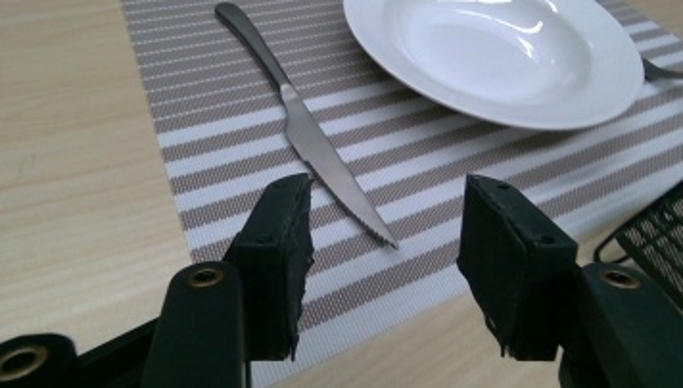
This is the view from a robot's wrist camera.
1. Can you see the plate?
yes
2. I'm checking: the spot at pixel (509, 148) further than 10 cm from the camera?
yes
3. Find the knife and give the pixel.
(302, 125)
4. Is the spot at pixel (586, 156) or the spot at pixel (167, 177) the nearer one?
I'd say the spot at pixel (167, 177).
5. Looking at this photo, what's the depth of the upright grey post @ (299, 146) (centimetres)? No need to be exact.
I can't find the upright grey post in this picture.
